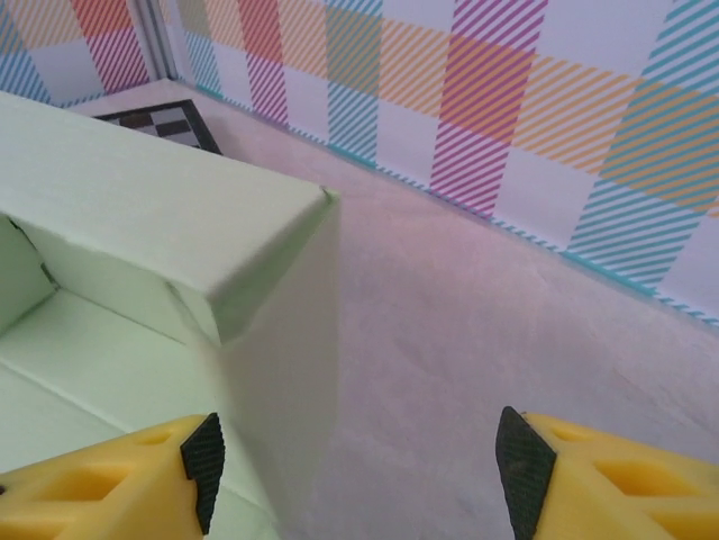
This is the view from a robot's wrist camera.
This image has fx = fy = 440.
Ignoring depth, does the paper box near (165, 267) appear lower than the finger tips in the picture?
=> no
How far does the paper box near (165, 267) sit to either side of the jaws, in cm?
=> left 3.5
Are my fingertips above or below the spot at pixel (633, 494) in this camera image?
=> above
